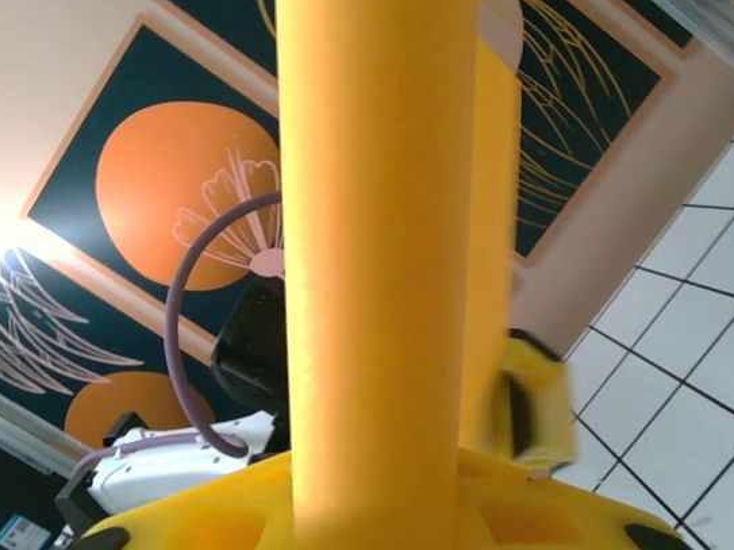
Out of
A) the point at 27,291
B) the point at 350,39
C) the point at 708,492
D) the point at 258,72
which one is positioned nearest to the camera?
the point at 350,39

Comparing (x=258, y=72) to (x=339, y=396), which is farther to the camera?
(x=258, y=72)

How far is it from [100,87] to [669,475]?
2.626 ft

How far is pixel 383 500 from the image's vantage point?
0.06 metres

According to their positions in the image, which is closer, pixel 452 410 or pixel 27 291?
pixel 452 410

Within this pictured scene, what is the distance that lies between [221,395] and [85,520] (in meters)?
0.36

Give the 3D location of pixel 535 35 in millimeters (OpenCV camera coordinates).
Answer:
(227, -322, 716)

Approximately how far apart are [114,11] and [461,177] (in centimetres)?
79.5

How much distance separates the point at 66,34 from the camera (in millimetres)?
701

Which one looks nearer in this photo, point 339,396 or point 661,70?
point 339,396

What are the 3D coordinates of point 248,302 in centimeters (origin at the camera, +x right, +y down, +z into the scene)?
(-6.7, 1.5, 29.9)

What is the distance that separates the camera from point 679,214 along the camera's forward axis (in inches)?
27.59

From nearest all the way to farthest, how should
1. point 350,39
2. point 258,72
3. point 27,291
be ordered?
1. point 350,39
2. point 258,72
3. point 27,291

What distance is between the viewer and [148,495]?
1.360 feet

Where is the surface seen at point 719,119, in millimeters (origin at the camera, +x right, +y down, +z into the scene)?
(487, -215, 734)

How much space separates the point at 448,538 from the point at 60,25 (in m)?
0.84

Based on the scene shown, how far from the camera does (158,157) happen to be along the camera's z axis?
0.73m

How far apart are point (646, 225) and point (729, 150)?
0.436ft

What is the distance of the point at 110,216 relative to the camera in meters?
0.74

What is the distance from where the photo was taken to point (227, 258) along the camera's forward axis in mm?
752

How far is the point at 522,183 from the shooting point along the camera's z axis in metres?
0.75

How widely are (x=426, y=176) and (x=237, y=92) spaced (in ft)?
2.35

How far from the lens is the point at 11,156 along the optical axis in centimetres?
72.8
